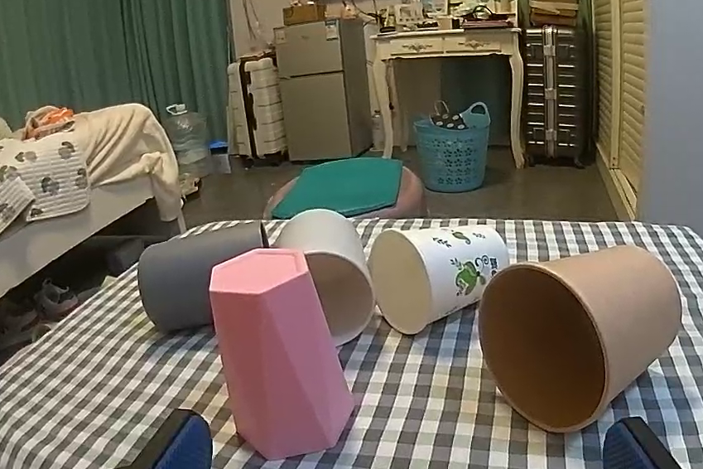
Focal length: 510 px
If the image were flipped top-to-bottom, would the printed white cup @ (441,273) lie to the right or left of the pink faceted cup @ (278,351)?
Answer: Right
A person facing toward the camera: which side of the pink faceted cup @ (278,351) is the brown paper cup @ (576,335) on for them, right or left?
Answer: Left
If the arm is centered on the brown paper cup @ (576,335) and needs to be centered on the printed white cup @ (441,273), does it move right or left in the camera view?
Answer: Left
If you scatter-plot the objects' pixel coordinates on matplotlib's default y-up axes without inverting them, which of the pink faceted cup @ (278,351) or the printed white cup @ (441,273) is plotted higher?
Answer: The pink faceted cup
